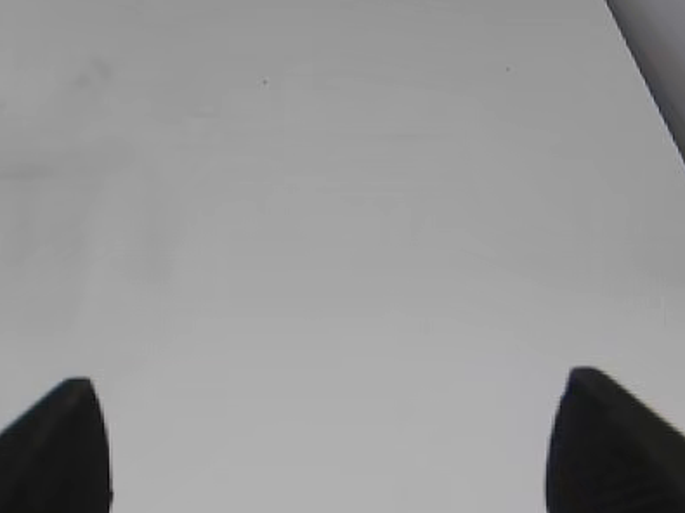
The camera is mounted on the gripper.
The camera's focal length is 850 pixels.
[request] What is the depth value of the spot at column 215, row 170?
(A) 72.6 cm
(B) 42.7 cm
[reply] B
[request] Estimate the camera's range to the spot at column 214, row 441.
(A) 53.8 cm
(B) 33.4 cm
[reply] B
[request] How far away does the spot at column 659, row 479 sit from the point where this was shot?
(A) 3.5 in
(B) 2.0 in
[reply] A
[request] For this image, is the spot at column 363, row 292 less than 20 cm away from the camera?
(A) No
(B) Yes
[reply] A
